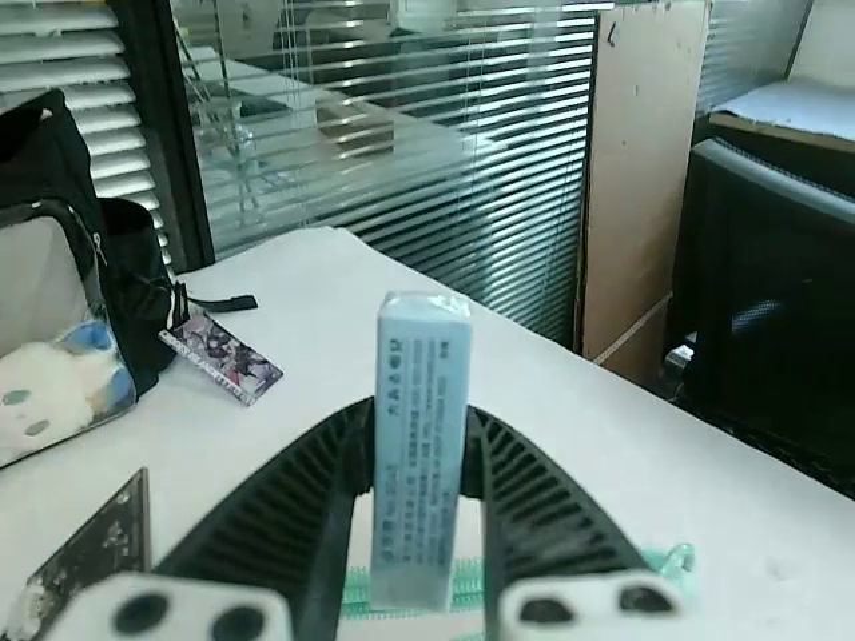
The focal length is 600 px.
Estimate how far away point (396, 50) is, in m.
0.903
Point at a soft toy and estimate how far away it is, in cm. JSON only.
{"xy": [54, 379], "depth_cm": 46.8}
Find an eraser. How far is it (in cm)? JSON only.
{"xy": [421, 453], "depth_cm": 12.1}
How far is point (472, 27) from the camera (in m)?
0.995
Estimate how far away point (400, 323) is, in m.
0.112
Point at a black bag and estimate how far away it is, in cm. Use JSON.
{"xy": [80, 239], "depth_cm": 46.1}
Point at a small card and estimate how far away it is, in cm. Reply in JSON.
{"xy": [219, 349], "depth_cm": 57.1}
